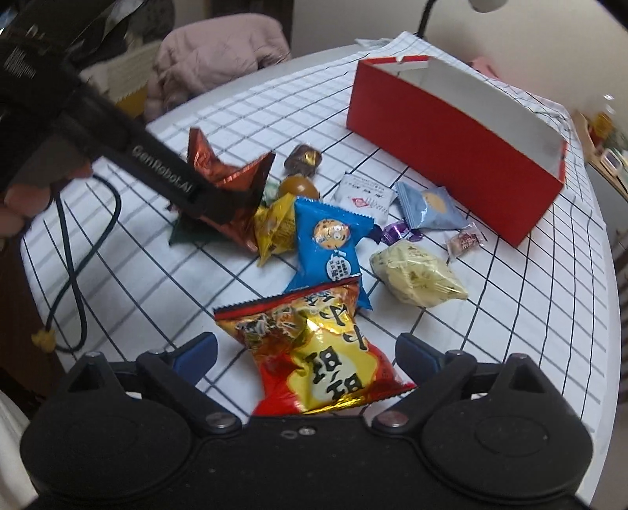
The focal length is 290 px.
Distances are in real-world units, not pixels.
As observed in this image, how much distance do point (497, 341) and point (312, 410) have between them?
192 mm

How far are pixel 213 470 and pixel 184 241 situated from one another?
9.57 inches

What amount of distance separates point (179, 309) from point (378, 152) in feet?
1.005

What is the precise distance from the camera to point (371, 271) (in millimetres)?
257

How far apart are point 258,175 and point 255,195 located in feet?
0.053

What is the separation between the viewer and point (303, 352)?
0.492 ft

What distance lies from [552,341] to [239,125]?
1.571ft

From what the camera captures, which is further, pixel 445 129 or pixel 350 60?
pixel 350 60

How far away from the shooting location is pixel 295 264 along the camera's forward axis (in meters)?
0.251

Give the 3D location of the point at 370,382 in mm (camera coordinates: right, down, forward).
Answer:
(34, 63, 150)

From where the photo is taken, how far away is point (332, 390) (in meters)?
0.144

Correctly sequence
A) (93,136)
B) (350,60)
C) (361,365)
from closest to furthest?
(93,136) → (361,365) → (350,60)

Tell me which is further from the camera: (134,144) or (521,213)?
(521,213)

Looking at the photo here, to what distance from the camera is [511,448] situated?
0.040 metres

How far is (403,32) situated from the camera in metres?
0.703

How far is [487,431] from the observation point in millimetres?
47

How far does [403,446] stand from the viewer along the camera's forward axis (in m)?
0.049

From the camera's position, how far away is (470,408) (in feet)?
0.182

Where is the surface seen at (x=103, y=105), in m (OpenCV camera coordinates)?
(-0.078, -0.062, 0.077)

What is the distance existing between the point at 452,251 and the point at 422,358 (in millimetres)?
194

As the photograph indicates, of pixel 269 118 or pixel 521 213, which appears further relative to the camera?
pixel 269 118

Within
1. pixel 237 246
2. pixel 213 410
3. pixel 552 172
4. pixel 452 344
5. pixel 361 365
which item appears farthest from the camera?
pixel 552 172

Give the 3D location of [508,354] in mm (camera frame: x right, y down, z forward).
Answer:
(187, 81, 219)
